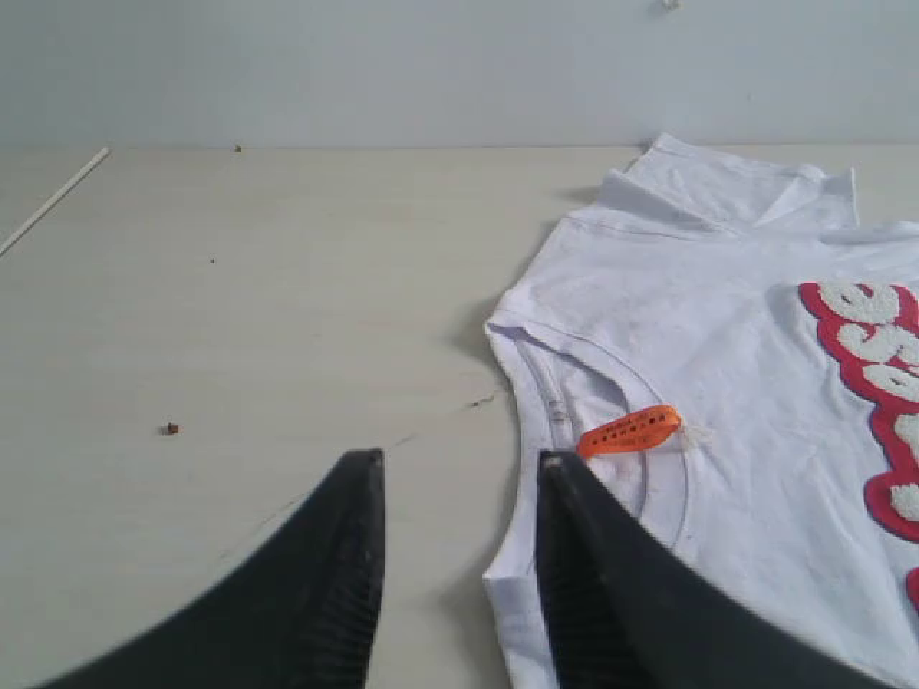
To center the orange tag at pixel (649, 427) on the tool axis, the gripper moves 0.089 m right and 0.095 m down.
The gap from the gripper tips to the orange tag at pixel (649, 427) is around 0.232 m.
